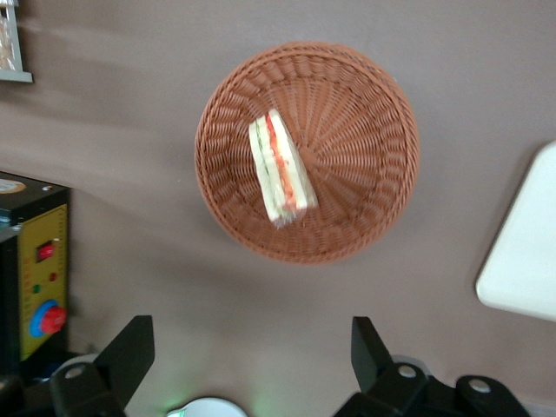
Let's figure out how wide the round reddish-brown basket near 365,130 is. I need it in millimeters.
Around 290 mm, I'd say.
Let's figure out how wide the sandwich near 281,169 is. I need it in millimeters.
Around 59 mm, I'd say.
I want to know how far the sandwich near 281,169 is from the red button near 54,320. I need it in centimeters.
approx 44.3 cm
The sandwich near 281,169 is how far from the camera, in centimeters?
I'd say 40.4 cm.
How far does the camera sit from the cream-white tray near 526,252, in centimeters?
About 51.9 cm.
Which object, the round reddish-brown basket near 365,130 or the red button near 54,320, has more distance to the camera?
The red button, by depth.
